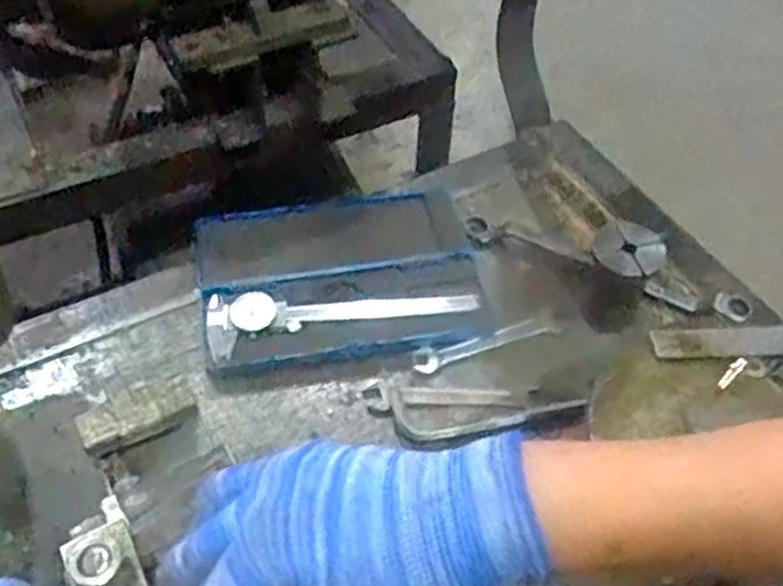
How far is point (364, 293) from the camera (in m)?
0.706
